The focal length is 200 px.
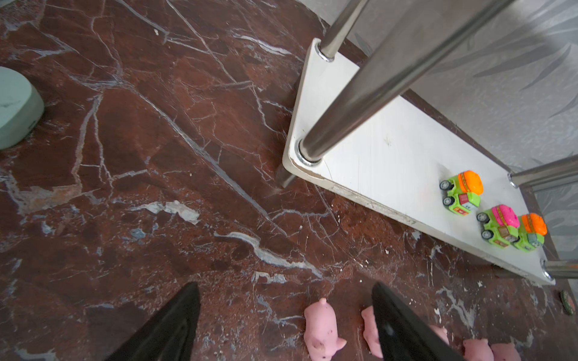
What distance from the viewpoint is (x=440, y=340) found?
6.2cm

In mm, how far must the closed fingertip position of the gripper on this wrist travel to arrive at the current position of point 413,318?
51

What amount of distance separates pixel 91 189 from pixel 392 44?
239 millimetres

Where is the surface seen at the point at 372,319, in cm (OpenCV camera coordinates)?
(9.1, 14.1, 21.7)

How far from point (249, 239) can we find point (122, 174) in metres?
0.128

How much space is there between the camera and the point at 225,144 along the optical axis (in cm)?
23.6

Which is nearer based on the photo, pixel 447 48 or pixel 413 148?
pixel 447 48

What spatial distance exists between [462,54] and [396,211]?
1.560 ft

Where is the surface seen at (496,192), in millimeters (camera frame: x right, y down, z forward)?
(372, 23, 360)

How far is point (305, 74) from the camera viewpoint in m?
0.241

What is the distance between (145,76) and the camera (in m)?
0.223

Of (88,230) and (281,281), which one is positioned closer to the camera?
(88,230)

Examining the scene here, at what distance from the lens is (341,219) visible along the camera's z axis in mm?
272

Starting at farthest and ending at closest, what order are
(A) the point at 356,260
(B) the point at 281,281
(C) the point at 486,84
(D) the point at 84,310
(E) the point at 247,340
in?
1. (C) the point at 486,84
2. (A) the point at 356,260
3. (B) the point at 281,281
4. (E) the point at 247,340
5. (D) the point at 84,310

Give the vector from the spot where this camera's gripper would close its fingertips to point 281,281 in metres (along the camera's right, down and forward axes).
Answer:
(-0.006, 0.047, 0.115)

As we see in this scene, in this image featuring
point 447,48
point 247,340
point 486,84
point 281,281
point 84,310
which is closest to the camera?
point 447,48

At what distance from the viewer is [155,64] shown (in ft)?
0.768

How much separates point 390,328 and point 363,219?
8.69 inches

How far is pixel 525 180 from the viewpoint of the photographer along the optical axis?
1.297ft

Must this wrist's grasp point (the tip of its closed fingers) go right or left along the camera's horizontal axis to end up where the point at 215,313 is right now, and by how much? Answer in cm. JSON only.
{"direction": "left", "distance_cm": 6.2}

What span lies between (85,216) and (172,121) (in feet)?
0.359

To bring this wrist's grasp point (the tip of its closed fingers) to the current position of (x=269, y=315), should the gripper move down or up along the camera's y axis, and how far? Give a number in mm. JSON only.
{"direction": "down", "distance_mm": 70}

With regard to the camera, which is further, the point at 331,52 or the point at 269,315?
the point at 331,52

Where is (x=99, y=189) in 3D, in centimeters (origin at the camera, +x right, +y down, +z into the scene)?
(-15.9, 0.8, 17.1)

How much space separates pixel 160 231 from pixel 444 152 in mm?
402

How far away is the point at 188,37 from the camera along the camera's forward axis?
269 millimetres

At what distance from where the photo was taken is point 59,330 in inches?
5.33
